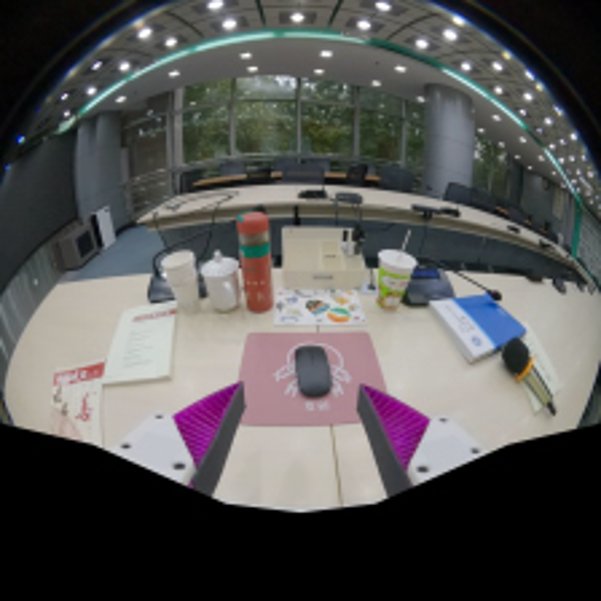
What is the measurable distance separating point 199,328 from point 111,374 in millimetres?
243

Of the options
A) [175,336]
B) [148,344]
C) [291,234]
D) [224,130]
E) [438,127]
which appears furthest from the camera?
[224,130]

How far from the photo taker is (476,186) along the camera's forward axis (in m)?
4.473

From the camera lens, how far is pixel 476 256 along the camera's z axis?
2.444 m

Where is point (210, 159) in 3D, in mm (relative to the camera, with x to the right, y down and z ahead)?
(-1947, -3021, 4128)

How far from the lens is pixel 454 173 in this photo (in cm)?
287.9

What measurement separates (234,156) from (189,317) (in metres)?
4.982

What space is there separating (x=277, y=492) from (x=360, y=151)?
228.03 inches

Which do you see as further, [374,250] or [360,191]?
[374,250]

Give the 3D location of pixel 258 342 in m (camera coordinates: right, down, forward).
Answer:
(-0.085, 0.086, 0.468)

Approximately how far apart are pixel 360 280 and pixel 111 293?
819 millimetres

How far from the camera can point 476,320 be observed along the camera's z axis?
0.483 m

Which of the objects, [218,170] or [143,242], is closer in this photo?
[143,242]

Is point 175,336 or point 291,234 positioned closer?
point 175,336

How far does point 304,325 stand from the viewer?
512 mm

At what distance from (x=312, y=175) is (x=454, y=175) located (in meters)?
2.582

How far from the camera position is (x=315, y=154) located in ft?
14.659

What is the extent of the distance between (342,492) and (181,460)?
0.914ft

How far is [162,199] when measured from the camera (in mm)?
4218

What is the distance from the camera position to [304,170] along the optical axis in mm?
2635

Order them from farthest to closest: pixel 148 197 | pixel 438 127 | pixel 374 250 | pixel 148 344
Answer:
pixel 148 197
pixel 438 127
pixel 374 250
pixel 148 344

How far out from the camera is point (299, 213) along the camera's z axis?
5.223 ft

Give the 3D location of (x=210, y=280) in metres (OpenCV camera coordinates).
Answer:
(-0.197, -0.042, 0.485)
